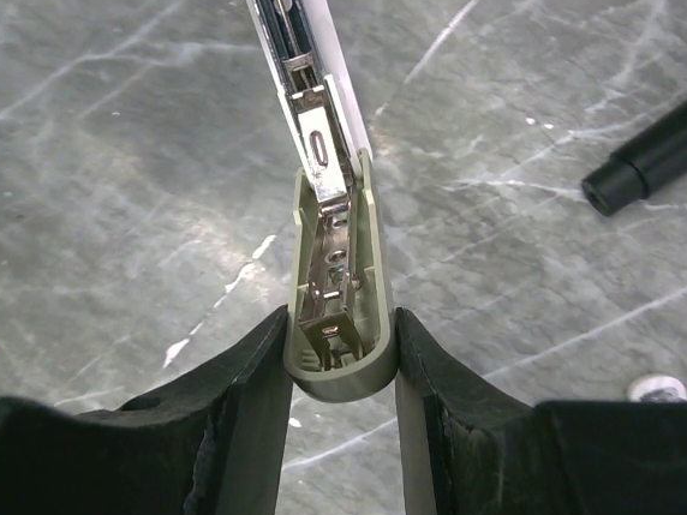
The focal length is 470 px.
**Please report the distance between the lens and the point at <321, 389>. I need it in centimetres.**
Roughly 11.8 centimetres.

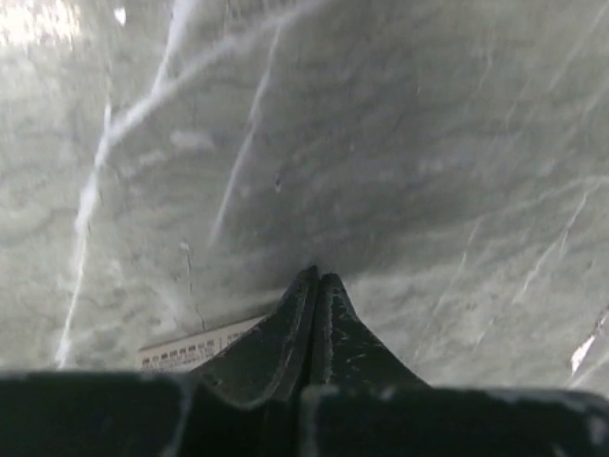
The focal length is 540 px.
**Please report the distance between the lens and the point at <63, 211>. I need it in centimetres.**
Roughly 12.7 centimetres.

